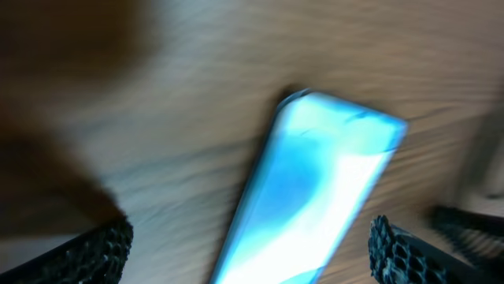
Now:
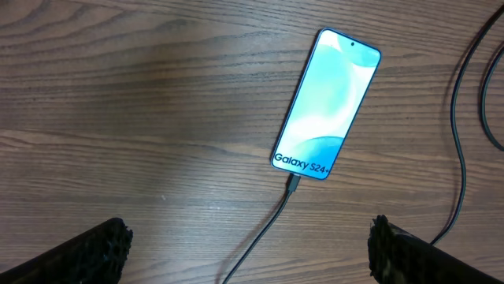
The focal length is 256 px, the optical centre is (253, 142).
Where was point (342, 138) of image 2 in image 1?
[321, 266]
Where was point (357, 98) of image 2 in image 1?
[351, 207]
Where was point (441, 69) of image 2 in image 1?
[466, 125]
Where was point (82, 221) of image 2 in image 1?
out of view
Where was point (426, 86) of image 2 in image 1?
[443, 152]
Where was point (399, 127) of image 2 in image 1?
[398, 214]
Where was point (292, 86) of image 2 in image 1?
[223, 215]
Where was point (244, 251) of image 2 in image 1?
out of view
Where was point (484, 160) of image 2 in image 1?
hidden
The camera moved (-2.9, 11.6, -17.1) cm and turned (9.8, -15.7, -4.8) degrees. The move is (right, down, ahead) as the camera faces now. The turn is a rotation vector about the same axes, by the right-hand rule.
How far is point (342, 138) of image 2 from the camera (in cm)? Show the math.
Same point in image 1: (321, 266)
Lens distortion: small
Without the rotation = (321, 266) rotated by (-9.8, 15.7, 4.8) degrees = (402, 357)
Disparity in y = 357 - 138 = 219 px
Pixels from centre = 357 - 142 = 215 px
Depth = (focal length * move down - pixels from centre * move ahead) / disparity = (256 * 11.6 - 215 * (-17.1)) / 219 = (2969.6 - (-3676.5)) / 219 = 6646.1 / 219 = 30.3 cm
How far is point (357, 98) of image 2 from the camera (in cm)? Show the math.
Same point in image 1: (351, 207)
Lens distortion: small
Without the rotation = (351, 207) rotated by (-9.8, 15.7, 4.8) degrees = (445, 286)
Disparity in y = 286 - 98 = 188 px
Pixels from centre = 286 - 142 = 144 px
Depth = (focal length * move down - pixels from centre * move ahead) / disparity = (256 * 11.6 - 144 * (-17.1)) / 188 = (2969.6 - (-2462.4)) / 188 = 5432 / 188 = 28.9 cm
